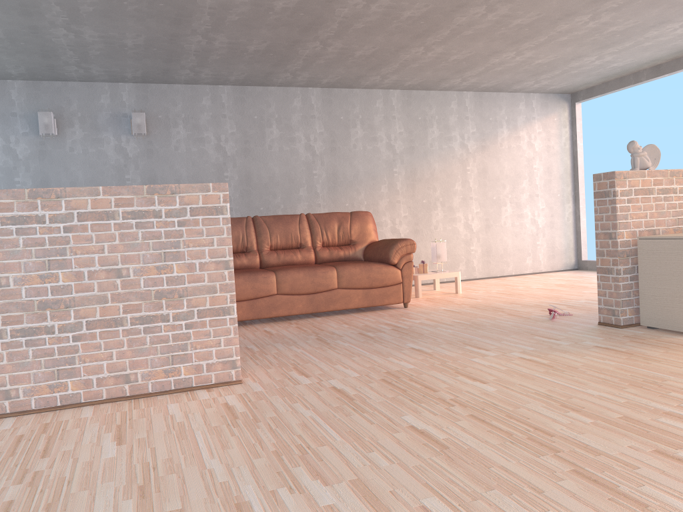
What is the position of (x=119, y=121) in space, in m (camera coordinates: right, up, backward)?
(-2.37, 1.43, -6.29)

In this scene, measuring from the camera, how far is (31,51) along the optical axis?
5.10m

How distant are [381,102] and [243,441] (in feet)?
18.9

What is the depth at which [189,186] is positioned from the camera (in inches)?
118

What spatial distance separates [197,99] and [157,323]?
4.20 meters

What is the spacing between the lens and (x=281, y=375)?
3.24 m

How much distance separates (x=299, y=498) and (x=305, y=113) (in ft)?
18.9

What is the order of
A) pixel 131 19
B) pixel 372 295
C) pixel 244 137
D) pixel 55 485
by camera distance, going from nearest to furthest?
1. pixel 55 485
2. pixel 131 19
3. pixel 372 295
4. pixel 244 137

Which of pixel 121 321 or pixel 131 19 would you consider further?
pixel 131 19

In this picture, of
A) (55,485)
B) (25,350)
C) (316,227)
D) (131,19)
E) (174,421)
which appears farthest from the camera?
(316,227)

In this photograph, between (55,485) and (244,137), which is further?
(244,137)

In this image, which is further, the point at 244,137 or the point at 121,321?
the point at 244,137

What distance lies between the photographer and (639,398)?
2475 mm

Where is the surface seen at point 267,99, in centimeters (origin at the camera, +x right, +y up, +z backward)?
(-85, 180, -682)

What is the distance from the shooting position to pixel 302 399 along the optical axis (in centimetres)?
275

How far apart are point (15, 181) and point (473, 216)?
5347 millimetres

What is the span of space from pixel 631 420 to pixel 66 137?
5837 millimetres

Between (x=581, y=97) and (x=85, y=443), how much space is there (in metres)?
7.74

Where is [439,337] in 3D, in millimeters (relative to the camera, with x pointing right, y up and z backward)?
(667, -558, -4040)

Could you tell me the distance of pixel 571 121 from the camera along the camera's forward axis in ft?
27.2

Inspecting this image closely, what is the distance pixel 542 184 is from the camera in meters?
8.15

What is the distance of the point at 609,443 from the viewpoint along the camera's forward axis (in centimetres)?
201

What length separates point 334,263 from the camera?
226 inches
